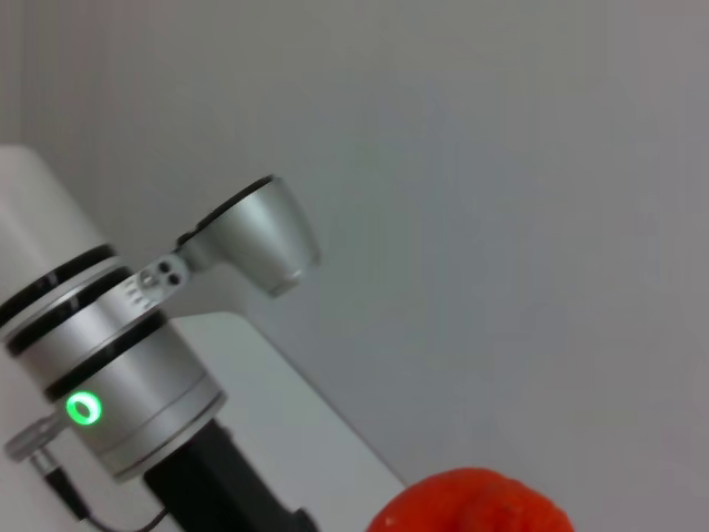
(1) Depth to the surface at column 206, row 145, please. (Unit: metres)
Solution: I'd estimate 0.809 m.
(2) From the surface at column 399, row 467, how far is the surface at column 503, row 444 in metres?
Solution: approx 0.131 m
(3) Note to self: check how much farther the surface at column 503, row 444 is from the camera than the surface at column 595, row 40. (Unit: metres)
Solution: 0.118 m.
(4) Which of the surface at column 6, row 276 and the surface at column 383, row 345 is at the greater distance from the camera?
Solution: The surface at column 383, row 345 is deeper.
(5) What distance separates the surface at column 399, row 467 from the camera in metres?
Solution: Maybe 0.732 m.
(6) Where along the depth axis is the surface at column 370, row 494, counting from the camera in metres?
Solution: The depth is 0.720 m.
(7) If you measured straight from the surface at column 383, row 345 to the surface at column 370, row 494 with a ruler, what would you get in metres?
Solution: Looks like 0.161 m.
